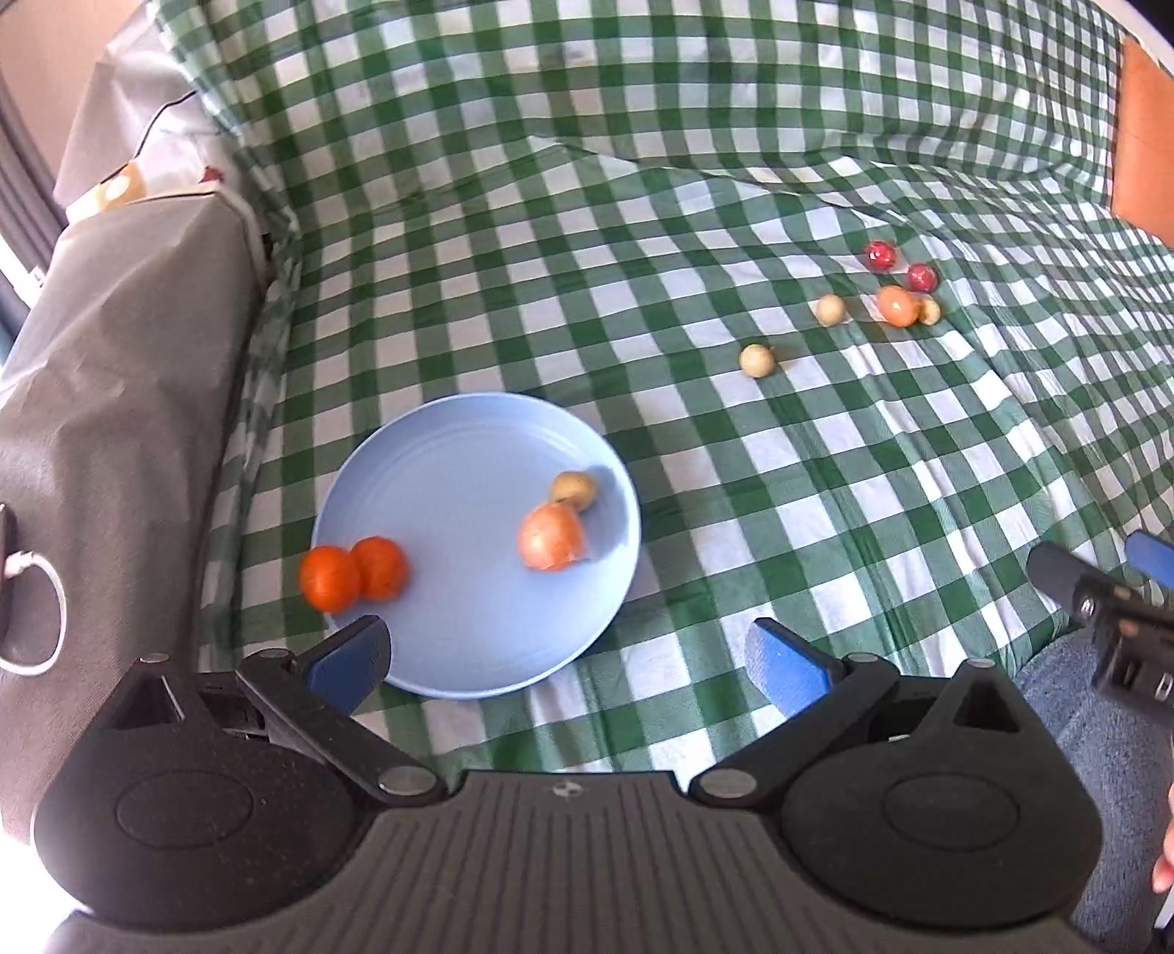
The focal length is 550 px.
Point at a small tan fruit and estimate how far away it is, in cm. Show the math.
Location: (574, 488)
Opposite edges: (551, 482), (596, 497)
Size in pixels = √((596 − 551)² + (497 − 482)²) = 47 px
True size ≈ 2.8 cm
Depth = focal length × true size / size in pixels = 550 × 2.8 / 47 = 32.8 cm
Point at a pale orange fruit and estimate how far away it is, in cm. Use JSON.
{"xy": [550, 536], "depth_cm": 29.9}
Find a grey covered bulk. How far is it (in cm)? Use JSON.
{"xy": [125, 411], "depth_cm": 25.5}
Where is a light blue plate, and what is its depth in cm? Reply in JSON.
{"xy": [469, 646], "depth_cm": 29.7}
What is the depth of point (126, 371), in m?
0.261
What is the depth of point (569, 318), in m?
0.429
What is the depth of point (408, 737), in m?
0.274
